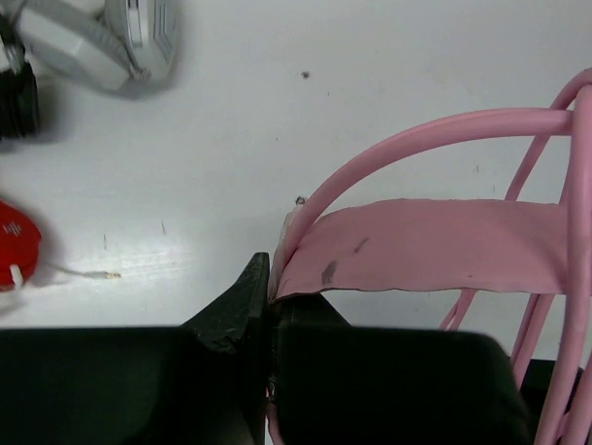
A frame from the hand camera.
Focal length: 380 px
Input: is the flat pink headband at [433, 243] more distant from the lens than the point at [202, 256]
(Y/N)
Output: N.
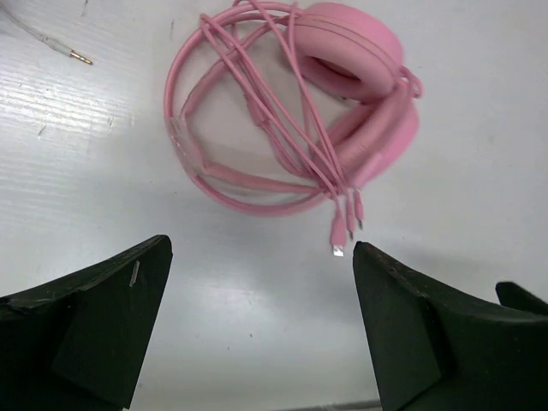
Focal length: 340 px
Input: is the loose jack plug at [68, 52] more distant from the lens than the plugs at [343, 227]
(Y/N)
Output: N.
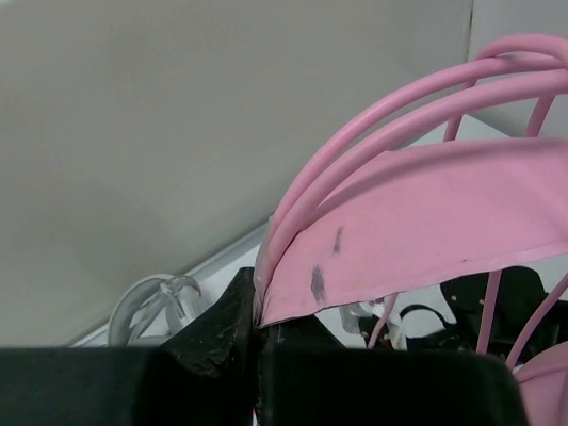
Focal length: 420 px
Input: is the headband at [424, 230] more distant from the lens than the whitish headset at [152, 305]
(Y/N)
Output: N.
